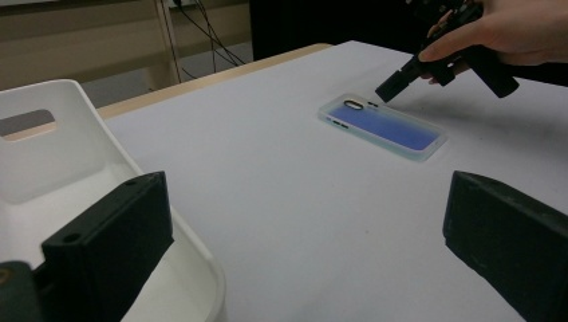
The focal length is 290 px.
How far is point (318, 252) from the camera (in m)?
0.22
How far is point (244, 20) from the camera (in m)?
1.87
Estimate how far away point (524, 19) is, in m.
0.27
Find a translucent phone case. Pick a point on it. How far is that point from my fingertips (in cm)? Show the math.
Where the fingertips would meet: pixel (307, 180), depth ≈ 11.4 cm
Translucent phone case: pixel (399, 132), depth ≈ 35.7 cm
Forward = object depth − fingertip depth = 35.7 − 11.4 = 24.3 cm
Right of the fingertips ≈ 13.4 cm
Down from the fingertips ≈ -4.3 cm
Straight-line distance = √(forward² + right² + down²) = √(24.3² + 13.4² + (-4.3)²) = 28.1 cm
